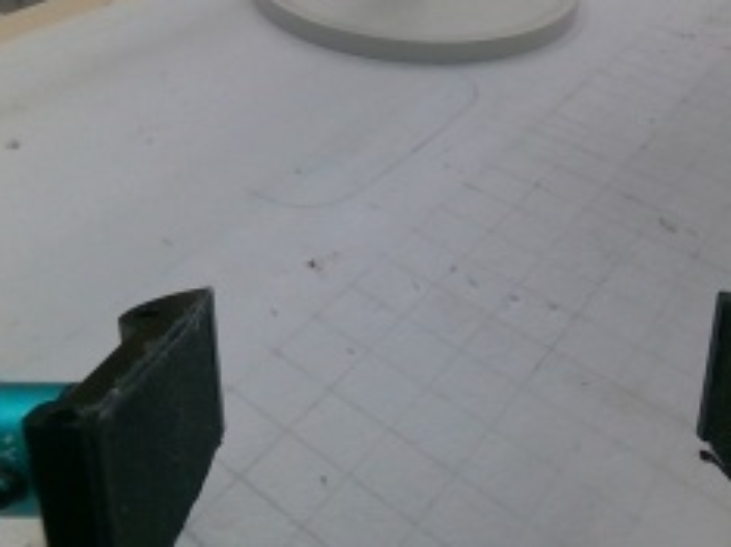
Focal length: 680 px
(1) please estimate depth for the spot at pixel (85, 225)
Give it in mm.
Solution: around 267 millimetres
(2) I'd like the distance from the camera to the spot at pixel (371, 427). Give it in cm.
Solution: around 20.2 centimetres
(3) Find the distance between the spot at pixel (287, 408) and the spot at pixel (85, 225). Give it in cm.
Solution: around 12.0 centimetres
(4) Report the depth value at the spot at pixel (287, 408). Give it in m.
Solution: around 0.206 metres
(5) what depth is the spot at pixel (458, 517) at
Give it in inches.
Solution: around 7.1 inches
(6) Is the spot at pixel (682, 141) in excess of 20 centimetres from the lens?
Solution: yes
